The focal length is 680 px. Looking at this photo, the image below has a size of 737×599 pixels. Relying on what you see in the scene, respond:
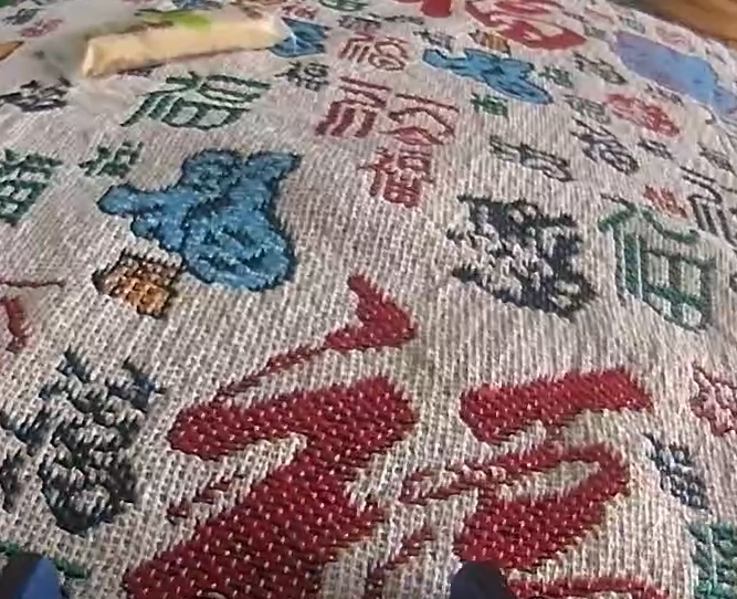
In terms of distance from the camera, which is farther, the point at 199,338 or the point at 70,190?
the point at 70,190

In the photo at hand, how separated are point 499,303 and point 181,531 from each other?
0.107 m

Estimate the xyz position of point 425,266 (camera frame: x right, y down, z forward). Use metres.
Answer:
(0.016, -0.009, 0.192)

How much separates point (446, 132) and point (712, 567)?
0.586 feet

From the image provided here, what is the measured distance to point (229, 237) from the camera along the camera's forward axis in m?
0.189

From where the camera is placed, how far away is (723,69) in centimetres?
42.7

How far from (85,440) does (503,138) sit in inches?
7.67

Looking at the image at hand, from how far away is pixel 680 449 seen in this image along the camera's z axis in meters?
0.162

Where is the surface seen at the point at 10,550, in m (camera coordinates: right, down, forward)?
(-0.067, 0.047, 0.110)

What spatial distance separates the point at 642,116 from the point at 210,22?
20.6 cm

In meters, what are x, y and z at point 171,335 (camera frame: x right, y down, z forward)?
(-0.047, 0.008, 0.158)

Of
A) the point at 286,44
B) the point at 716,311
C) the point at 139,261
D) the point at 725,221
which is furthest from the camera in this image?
the point at 286,44

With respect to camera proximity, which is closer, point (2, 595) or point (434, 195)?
point (2, 595)

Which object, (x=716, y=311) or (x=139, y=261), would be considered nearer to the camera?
(x=139, y=261)

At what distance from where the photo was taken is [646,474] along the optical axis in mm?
152

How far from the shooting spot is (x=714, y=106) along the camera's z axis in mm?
356

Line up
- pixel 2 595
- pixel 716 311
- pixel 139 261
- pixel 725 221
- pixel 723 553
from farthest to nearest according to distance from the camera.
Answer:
pixel 725 221, pixel 716 311, pixel 139 261, pixel 723 553, pixel 2 595

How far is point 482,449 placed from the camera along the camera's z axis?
151mm

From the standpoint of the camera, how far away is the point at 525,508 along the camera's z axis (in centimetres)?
14.1

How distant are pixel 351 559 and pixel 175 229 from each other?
10.7 cm

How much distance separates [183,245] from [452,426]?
0.286 ft

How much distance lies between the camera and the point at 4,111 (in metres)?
0.222

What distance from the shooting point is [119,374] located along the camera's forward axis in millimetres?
146
